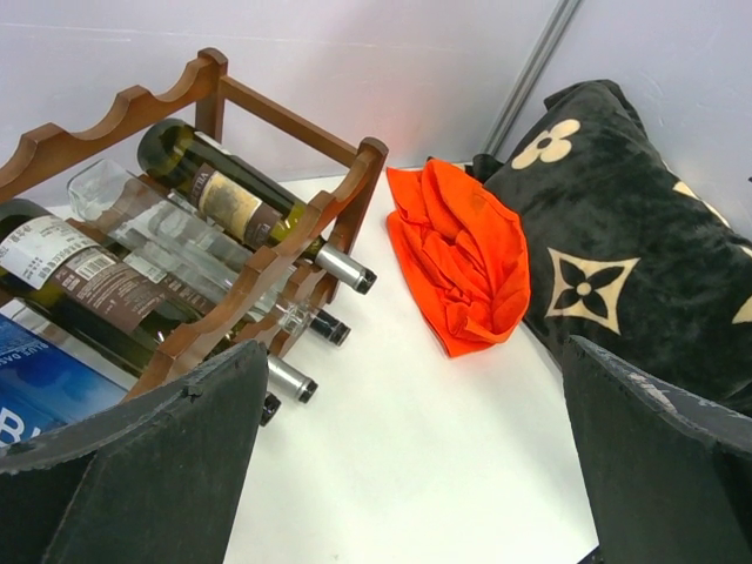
(1) Wider than 9 centimetres? I mean the orange cloth.
Solution: Yes.
(2) Depth to the bottle at (18, 243), please.
Solution: 40 centimetres.
